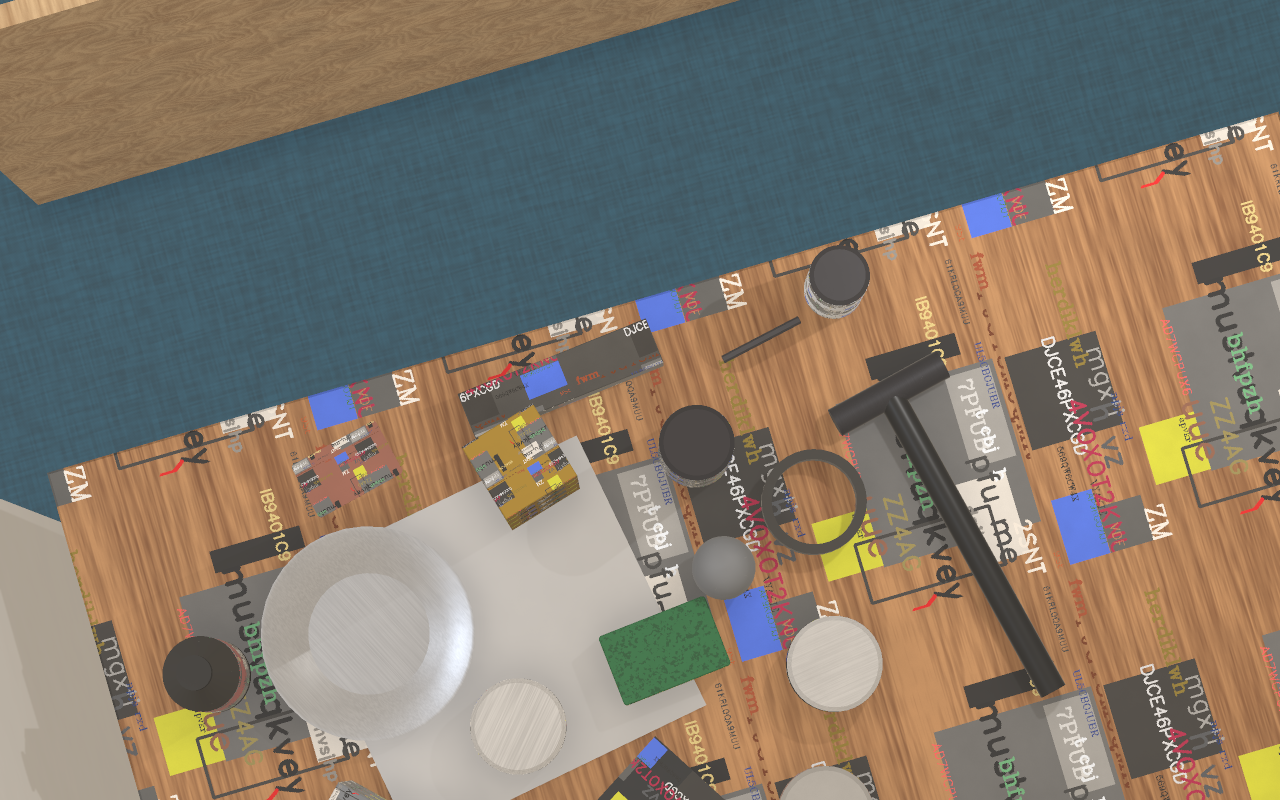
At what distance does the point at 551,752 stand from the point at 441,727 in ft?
0.351

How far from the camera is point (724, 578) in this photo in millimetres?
4084

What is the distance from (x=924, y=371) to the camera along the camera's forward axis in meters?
4.126

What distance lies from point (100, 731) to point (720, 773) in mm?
799

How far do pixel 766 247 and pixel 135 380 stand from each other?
0.685 m

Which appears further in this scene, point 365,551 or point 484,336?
point 484,336

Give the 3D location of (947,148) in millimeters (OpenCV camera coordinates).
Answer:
(327, -268, 4929)

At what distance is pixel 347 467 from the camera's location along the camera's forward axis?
414.5cm

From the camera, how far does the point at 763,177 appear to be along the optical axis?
193.94 inches

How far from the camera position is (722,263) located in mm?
4919

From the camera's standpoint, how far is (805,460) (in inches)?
162.73

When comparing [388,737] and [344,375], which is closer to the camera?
[388,737]

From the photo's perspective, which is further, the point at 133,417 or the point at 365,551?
the point at 133,417

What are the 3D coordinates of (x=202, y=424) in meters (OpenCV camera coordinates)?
(-0.464, 0.026, 4.905)

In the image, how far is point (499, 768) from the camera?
4090 mm

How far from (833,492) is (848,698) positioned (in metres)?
0.188

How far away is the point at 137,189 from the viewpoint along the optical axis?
4.924 m
